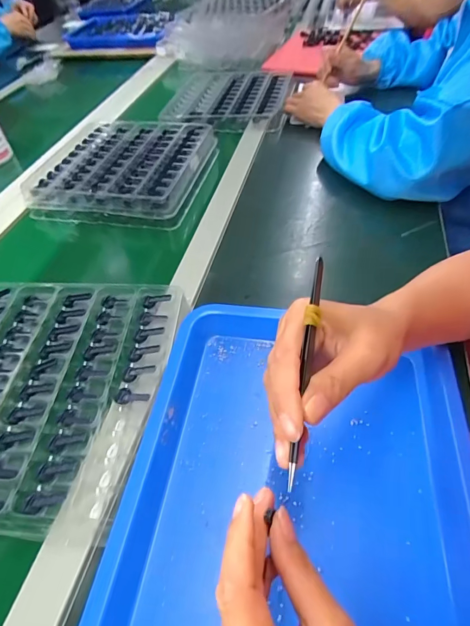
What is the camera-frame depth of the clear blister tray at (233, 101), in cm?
84.6
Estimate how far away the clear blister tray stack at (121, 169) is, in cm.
64.8
